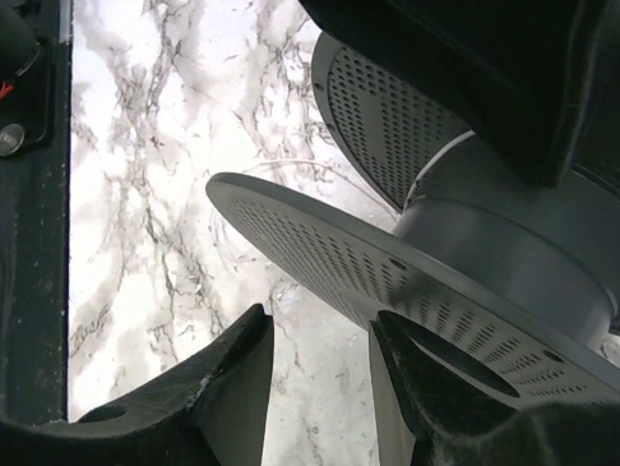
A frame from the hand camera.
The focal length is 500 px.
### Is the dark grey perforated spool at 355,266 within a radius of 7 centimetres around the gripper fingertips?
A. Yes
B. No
A

